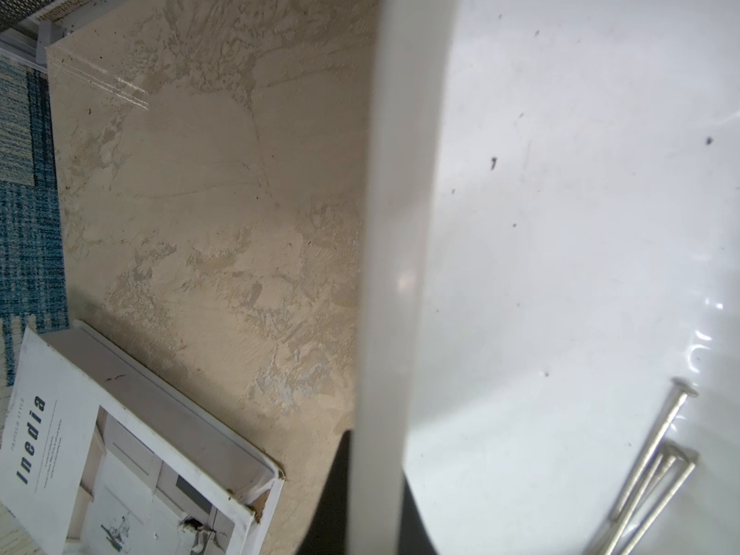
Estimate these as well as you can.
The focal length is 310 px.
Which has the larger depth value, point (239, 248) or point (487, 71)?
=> Point (239, 248)
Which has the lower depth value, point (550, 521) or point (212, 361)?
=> Point (550, 521)
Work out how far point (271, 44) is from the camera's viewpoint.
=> 24.4 cm
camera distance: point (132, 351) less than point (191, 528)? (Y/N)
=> N
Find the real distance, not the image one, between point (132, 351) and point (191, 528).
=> 16.2 cm
